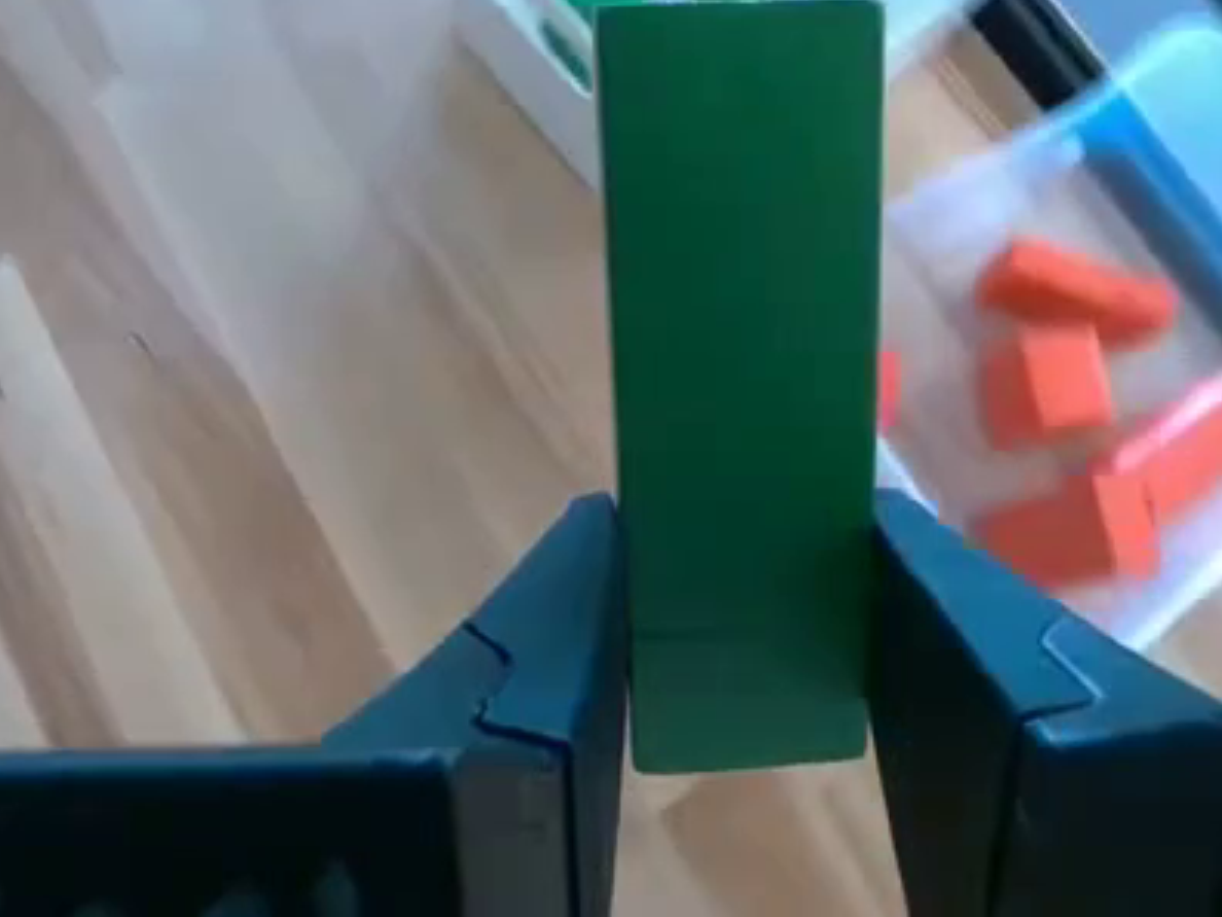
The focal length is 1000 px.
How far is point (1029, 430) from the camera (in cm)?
33.7
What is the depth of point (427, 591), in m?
0.303
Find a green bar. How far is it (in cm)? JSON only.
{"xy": [745, 365], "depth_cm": 9.2}
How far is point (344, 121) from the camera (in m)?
0.354
